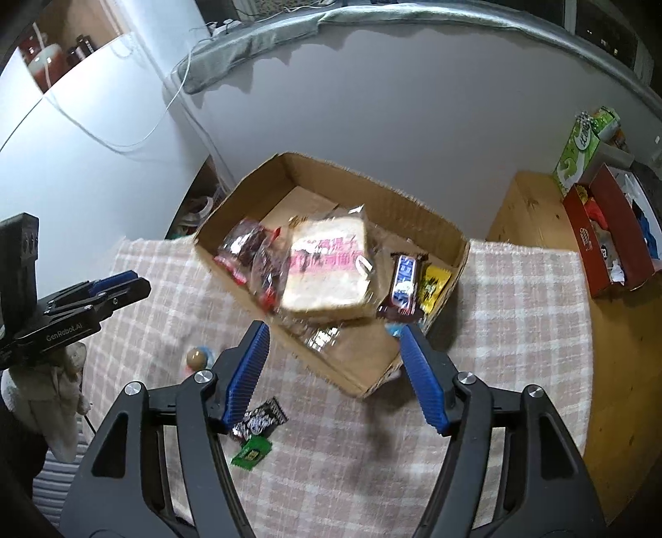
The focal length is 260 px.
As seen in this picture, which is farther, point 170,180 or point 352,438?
point 170,180

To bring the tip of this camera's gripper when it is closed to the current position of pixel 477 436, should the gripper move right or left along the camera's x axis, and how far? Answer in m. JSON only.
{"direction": "right", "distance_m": 0.037}

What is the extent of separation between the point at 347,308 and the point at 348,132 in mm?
542

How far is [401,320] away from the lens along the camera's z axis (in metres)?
0.21

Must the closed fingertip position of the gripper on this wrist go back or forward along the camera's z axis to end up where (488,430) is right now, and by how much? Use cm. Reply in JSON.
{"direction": "back", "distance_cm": 8.1}

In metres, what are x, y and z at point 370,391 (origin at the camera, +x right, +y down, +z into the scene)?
(0.027, 0.090, 0.160)

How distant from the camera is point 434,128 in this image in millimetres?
545

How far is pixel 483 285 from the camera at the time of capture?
235mm

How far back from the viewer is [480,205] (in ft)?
2.46

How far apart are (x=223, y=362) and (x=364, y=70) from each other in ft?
1.94

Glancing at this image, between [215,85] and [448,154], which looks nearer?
[215,85]

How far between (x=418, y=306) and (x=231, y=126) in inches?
27.38

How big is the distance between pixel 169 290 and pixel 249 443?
0.25 metres

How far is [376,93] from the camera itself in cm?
48.9

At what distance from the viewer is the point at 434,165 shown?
2.134ft

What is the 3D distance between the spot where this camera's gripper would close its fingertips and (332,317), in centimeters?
10.2

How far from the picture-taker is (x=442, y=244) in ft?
0.77

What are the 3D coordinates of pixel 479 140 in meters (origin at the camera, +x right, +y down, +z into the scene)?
(0.389, -0.319, 0.537)

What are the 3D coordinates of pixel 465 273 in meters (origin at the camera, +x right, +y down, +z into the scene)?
(0.141, 0.013, 0.245)

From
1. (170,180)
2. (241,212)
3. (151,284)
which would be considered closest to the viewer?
(241,212)

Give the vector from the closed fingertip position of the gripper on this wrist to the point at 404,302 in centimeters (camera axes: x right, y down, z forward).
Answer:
(6.0, -0.2, 7.9)

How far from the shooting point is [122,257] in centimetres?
38.9

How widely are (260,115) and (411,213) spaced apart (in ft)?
1.81

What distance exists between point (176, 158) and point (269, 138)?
10.93 inches

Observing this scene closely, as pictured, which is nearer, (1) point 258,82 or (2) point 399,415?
(2) point 399,415

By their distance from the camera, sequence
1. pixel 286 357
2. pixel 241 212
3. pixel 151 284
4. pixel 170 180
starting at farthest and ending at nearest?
pixel 170 180 → pixel 151 284 → pixel 241 212 → pixel 286 357

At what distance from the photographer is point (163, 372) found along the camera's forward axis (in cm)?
26.3
